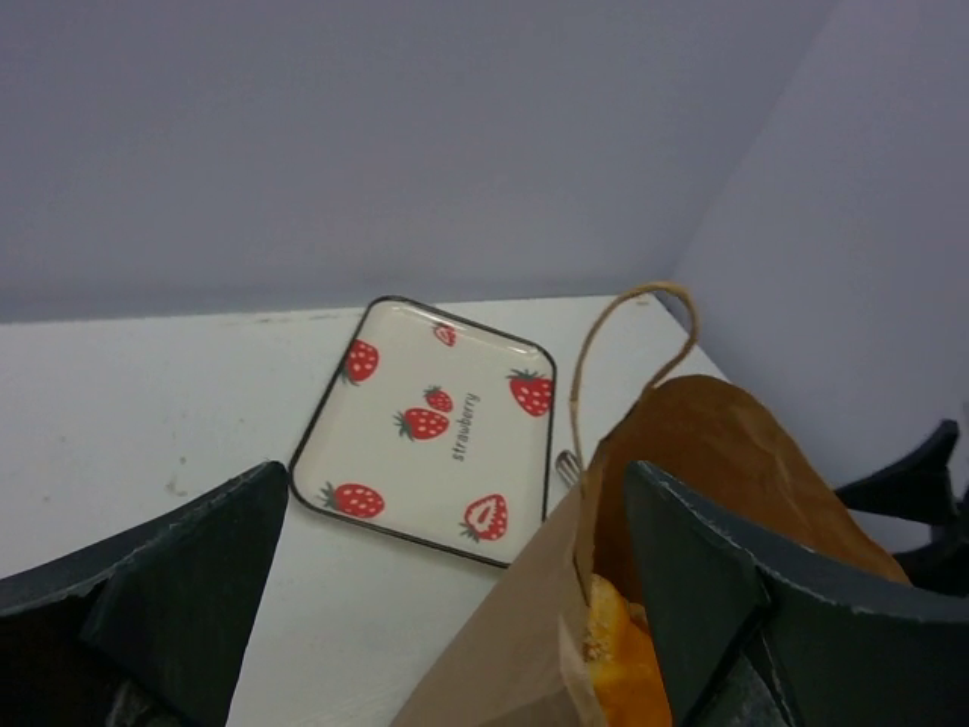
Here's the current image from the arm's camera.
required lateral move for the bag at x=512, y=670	right
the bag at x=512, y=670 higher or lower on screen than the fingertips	lower
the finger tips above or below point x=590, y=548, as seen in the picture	above
